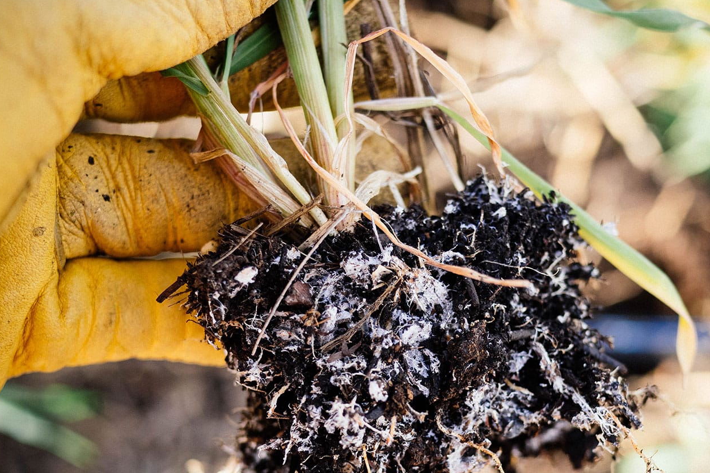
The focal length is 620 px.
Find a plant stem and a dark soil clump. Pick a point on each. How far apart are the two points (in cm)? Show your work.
Plant stem: pixel (241, 134), depth ≈ 14.7 cm
Dark soil clump: pixel (404, 361), depth ≈ 14.5 cm
Offset in the image plane ≈ 6.6 cm
Depth offset = 14.7 - 14.5 = 0.2 cm
Distance = √(offset in the image plane² + depth offset²) = √(6.6² + 0.2²) = 6.6 cm
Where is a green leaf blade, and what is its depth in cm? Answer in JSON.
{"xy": [604, 246], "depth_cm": 17.0}
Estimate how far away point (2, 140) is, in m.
0.11
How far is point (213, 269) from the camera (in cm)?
13.9
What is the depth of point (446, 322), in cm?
14.7
